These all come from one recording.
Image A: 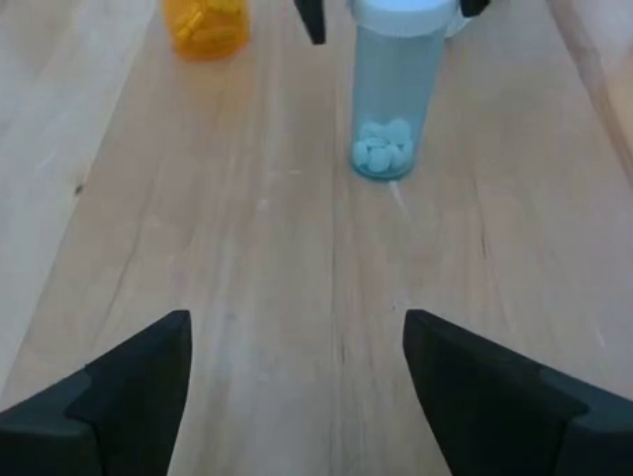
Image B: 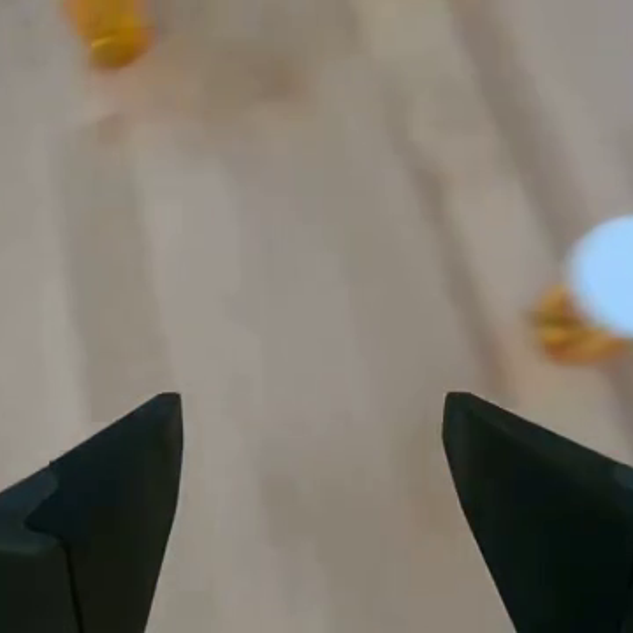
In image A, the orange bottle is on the left.
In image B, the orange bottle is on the left.
